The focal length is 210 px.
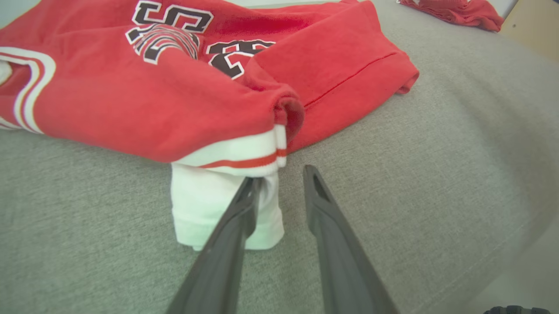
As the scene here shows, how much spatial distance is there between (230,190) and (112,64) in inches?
5.74

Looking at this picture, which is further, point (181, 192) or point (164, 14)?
point (164, 14)

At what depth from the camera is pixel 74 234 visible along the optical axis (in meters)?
0.114

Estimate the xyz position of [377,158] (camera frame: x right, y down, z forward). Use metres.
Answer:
(0.077, -0.007, 0.166)

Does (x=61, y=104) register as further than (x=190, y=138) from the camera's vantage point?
Yes

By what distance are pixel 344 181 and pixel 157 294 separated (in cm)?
13.1

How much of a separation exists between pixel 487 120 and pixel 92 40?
378 mm

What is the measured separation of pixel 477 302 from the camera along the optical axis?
125 millimetres

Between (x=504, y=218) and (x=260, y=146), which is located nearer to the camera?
(x=260, y=146)

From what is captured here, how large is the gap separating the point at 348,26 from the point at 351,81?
0.209 feet

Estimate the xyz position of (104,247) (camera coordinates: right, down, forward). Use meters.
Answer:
(-0.096, 0.045, 0.112)

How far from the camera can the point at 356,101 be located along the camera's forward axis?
0.184m

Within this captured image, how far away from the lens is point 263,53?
0.176 meters

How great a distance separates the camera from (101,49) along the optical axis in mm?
163

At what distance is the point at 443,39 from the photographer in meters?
0.307

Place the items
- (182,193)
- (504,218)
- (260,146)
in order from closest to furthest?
1. (260,146)
2. (182,193)
3. (504,218)

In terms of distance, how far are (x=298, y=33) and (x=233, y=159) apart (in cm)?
15.0

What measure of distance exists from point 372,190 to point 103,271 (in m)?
0.170

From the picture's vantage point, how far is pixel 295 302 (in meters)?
0.112

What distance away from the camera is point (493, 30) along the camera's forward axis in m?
0.375

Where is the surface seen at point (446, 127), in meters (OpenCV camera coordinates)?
(0.156, -0.036, 0.193)

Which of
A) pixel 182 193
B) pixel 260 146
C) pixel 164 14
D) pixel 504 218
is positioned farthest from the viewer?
pixel 164 14

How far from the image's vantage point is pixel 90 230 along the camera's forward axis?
0.116 metres
